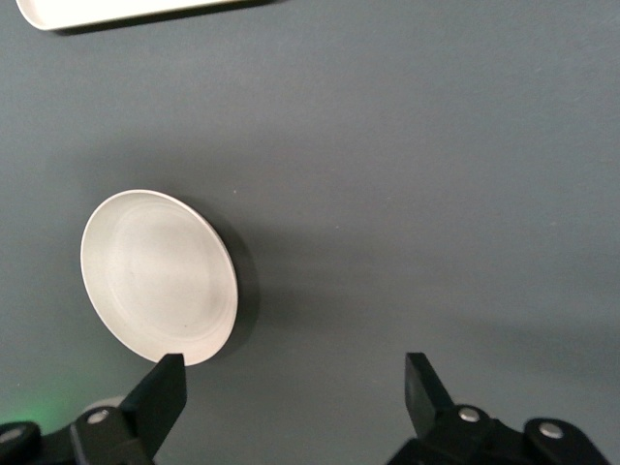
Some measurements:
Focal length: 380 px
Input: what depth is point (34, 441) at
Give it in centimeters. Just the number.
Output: 10.1
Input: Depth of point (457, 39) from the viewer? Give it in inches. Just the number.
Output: 11.2
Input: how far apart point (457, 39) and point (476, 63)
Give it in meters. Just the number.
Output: 0.023
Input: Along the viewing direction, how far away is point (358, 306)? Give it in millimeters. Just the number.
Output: 365
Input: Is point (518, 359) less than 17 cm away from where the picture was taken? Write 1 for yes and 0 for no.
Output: 0
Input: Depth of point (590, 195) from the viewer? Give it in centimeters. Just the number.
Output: 28.6
